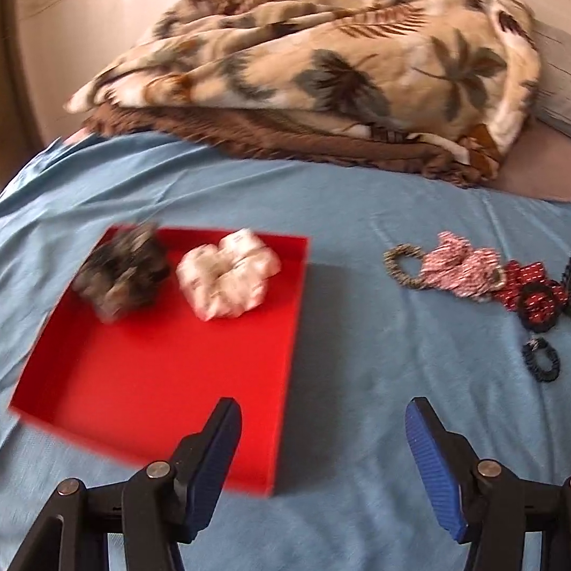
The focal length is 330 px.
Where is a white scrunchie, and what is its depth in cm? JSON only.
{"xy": [224, 281], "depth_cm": 28.0}
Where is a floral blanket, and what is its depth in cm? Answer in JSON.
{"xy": [414, 73], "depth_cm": 36.3}
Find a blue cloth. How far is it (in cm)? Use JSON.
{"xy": [343, 562], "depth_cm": 17.6}
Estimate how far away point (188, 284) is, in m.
0.27
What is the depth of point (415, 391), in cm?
26.6
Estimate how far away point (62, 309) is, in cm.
24.3
